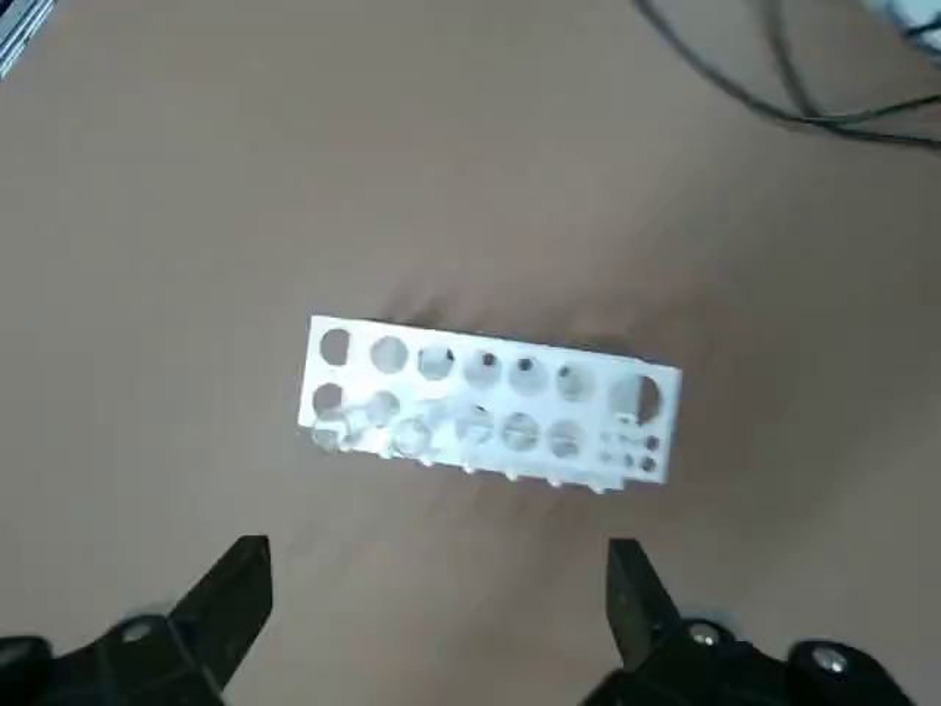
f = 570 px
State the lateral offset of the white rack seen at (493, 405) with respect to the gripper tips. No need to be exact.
17 millimeters right
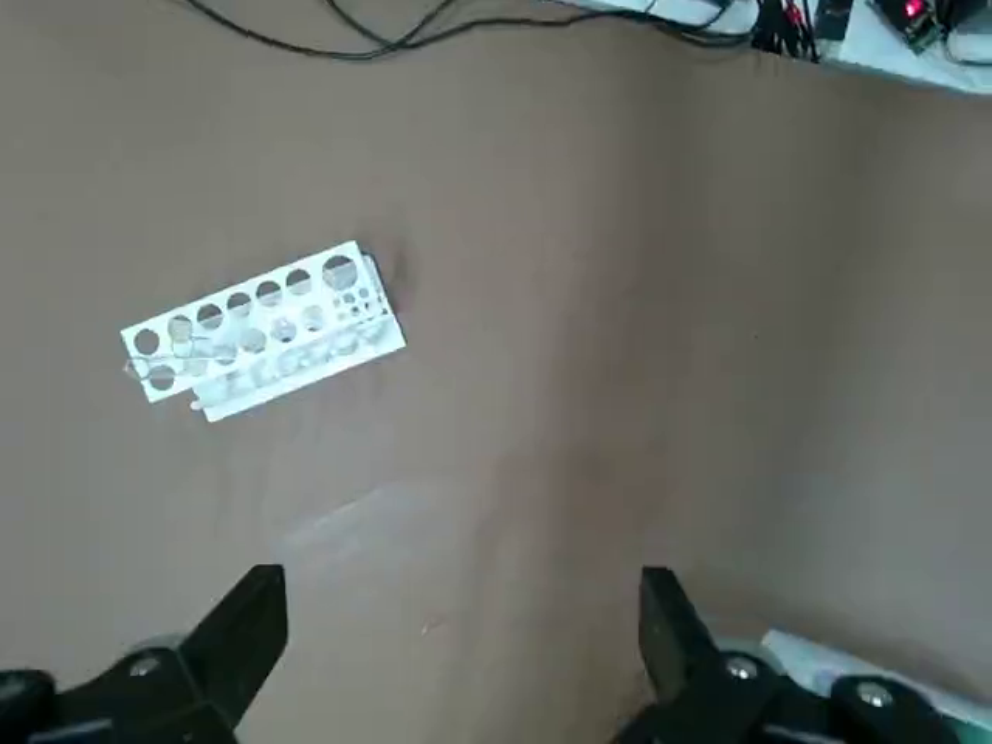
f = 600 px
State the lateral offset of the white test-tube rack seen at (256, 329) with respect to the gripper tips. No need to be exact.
210 millimeters left
